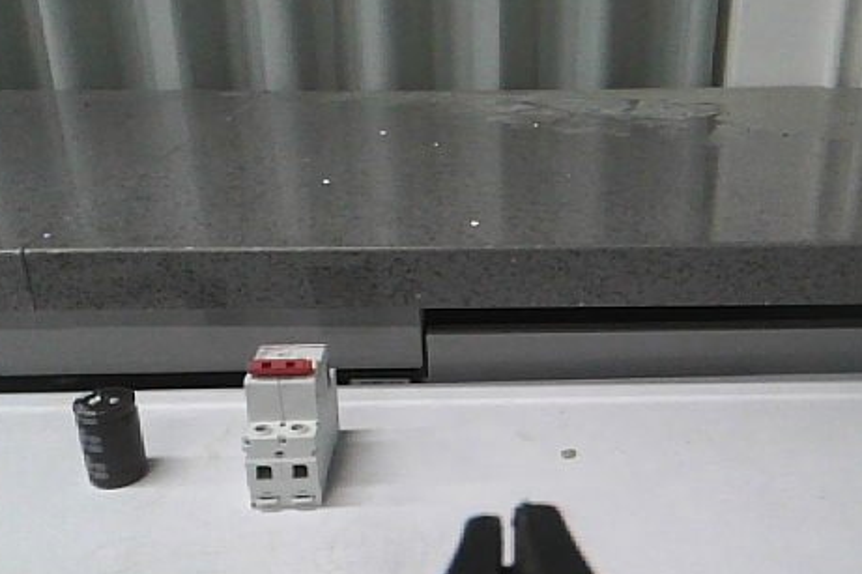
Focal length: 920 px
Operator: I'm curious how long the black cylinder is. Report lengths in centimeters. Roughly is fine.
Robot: Approximately 5 centimetres.
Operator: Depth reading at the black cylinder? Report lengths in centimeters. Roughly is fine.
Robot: Approximately 46 centimetres.
